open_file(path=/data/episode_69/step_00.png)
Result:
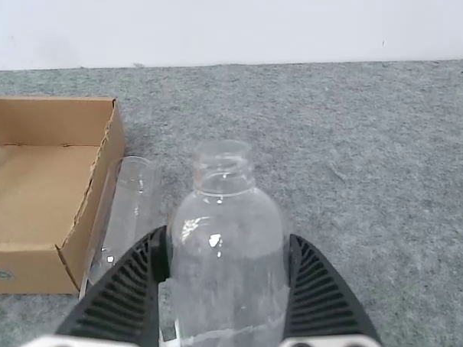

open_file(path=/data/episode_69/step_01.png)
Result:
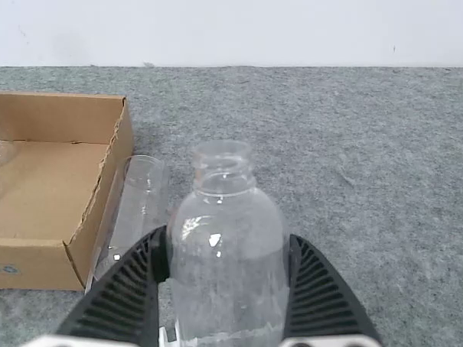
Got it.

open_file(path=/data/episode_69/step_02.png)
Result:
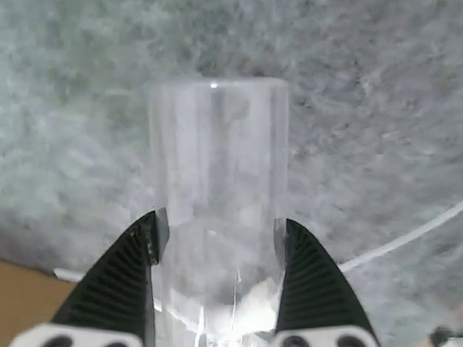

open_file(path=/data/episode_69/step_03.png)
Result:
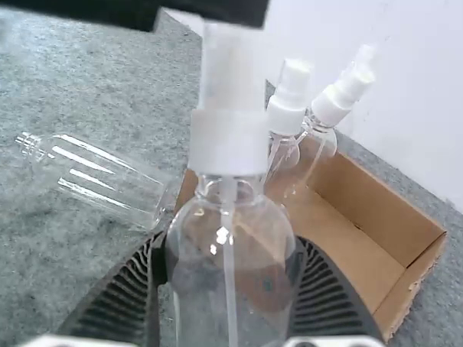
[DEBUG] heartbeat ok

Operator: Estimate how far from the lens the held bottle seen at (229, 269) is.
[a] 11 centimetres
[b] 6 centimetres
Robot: a
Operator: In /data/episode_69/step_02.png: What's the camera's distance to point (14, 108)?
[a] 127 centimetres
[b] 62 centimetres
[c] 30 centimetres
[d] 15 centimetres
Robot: d
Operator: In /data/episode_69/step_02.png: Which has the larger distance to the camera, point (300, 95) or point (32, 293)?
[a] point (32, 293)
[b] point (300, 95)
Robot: a
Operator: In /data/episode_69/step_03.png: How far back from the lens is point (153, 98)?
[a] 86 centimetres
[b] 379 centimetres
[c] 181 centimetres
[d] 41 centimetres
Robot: d
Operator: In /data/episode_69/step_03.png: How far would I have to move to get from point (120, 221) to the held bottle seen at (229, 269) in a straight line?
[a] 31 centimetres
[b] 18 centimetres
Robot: b
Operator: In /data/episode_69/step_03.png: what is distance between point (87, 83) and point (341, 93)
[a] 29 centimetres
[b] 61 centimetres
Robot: a
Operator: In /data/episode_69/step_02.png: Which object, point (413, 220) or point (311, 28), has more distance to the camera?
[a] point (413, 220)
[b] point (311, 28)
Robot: a
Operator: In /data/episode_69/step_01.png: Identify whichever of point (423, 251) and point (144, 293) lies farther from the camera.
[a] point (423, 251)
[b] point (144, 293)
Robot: a
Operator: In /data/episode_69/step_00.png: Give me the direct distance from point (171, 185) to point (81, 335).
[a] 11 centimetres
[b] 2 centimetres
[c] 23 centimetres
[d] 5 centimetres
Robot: c
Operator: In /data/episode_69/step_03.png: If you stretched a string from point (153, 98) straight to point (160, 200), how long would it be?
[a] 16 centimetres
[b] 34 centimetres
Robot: a
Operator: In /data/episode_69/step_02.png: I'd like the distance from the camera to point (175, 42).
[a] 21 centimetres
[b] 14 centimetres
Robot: b
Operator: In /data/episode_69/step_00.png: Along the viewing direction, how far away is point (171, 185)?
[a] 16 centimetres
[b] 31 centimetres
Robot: b
